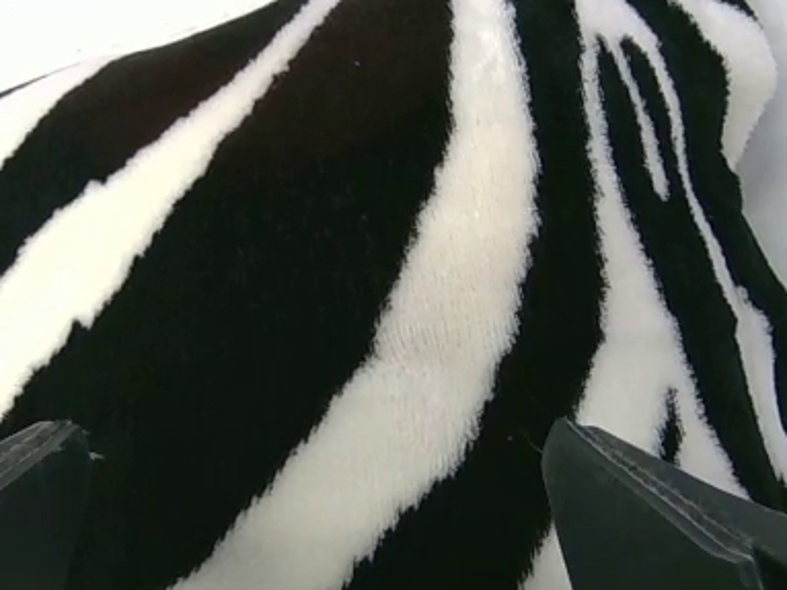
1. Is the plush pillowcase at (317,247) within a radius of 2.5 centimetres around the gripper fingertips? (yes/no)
No
